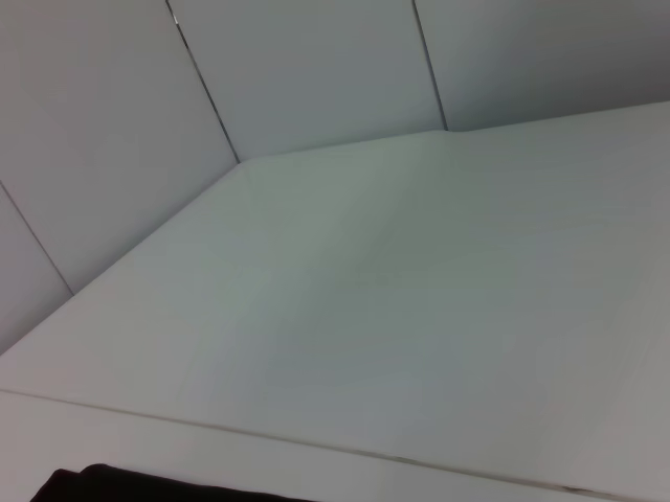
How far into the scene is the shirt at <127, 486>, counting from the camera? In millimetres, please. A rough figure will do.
Looks like 495 mm.
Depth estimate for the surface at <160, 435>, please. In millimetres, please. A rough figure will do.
It's about 541 mm away.
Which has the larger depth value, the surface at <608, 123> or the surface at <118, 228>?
The surface at <118, 228> is further.
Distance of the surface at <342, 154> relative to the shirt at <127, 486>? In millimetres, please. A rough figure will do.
Around 627 mm, point to point.
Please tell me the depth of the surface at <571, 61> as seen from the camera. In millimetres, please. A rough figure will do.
The depth is 797 mm.
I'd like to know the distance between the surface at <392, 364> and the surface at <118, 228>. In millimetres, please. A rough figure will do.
Straight line: 609 mm.
